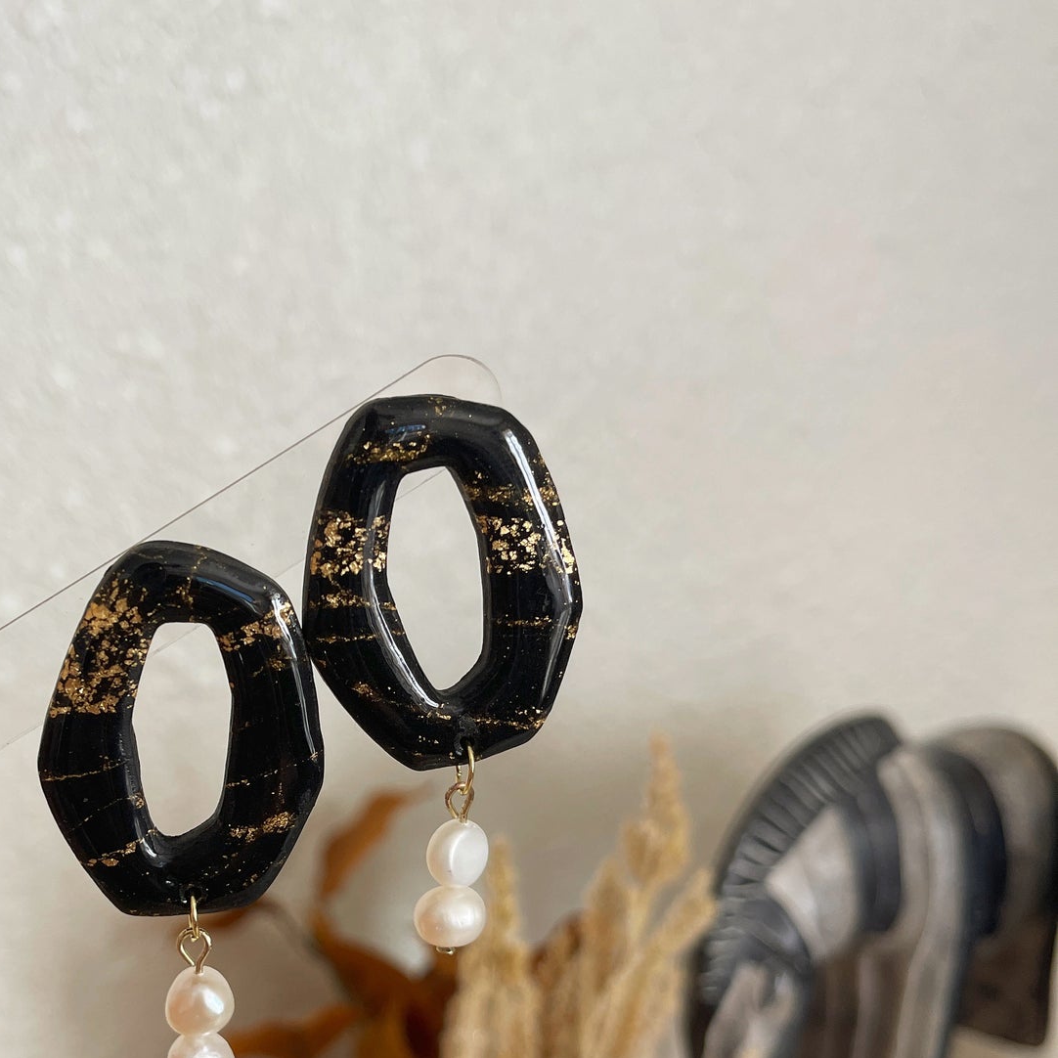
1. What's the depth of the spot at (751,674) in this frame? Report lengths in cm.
52.3 centimetres
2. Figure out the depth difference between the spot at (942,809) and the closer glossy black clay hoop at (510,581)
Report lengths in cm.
20.6 centimetres
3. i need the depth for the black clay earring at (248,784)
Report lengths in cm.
26.0 centimetres
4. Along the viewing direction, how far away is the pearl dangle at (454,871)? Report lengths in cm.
27.0 centimetres
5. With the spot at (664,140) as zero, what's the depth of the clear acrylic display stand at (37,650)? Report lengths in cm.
-17.5 centimetres
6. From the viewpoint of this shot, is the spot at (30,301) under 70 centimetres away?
Yes
